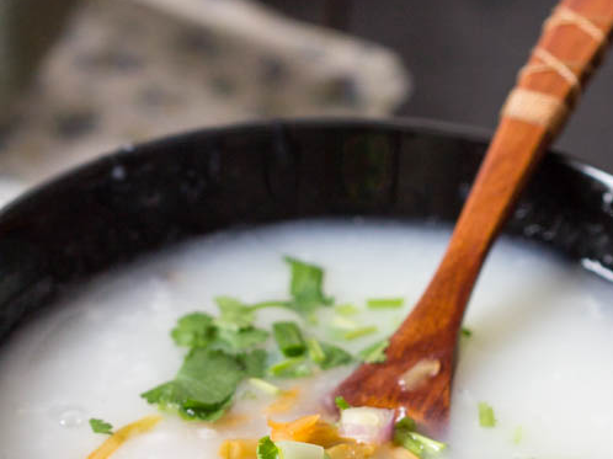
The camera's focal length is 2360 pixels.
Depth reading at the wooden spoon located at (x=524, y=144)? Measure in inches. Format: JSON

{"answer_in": 18.9}

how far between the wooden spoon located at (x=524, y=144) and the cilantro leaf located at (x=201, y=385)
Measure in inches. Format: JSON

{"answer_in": 3.3}

